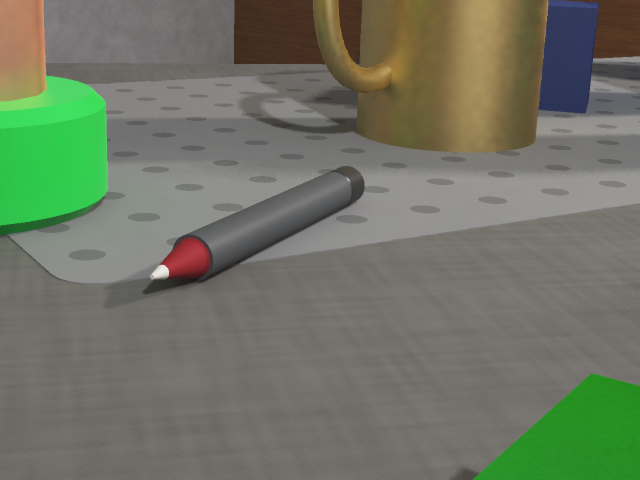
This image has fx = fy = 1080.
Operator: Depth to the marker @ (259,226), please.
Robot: 28.8 centimetres
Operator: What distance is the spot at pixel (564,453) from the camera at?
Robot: 12.7 centimetres
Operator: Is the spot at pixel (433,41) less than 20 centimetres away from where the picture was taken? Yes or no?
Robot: no
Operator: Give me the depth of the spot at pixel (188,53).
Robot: 409.5 centimetres
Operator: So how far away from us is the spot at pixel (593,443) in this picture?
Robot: 13.0 centimetres
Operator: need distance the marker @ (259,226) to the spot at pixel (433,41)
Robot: 16.6 centimetres
